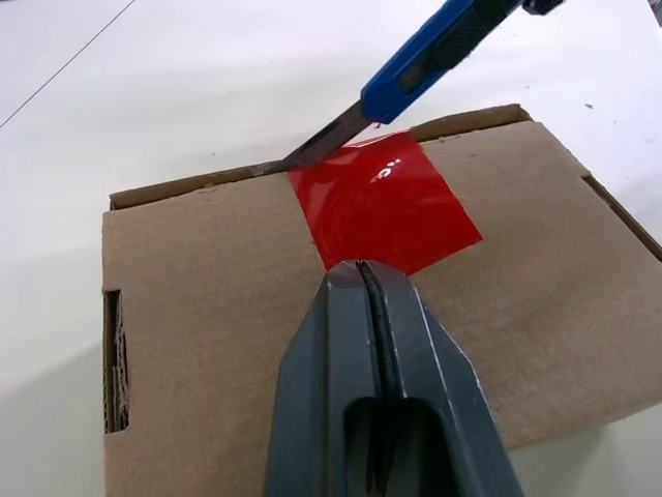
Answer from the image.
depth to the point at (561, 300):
11 cm
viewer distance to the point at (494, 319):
10 cm
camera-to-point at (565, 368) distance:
10 cm
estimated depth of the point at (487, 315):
10 cm
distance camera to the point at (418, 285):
11 cm
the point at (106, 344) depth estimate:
10 cm
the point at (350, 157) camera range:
13 cm
